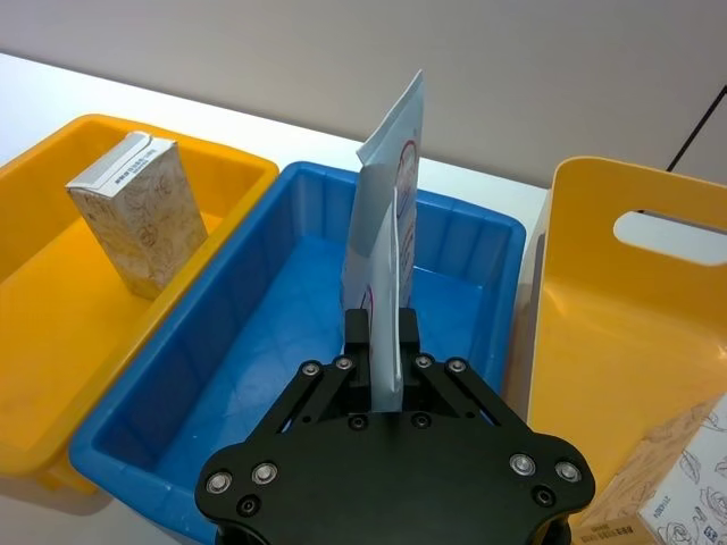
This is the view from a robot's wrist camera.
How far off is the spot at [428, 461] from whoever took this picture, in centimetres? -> 10.6 centimetres from the camera.
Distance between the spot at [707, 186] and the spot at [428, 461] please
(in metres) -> 0.267 metres or so.
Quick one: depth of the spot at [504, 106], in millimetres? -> Maybe 417 millimetres.
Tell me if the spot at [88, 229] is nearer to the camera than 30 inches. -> yes
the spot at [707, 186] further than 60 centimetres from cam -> no
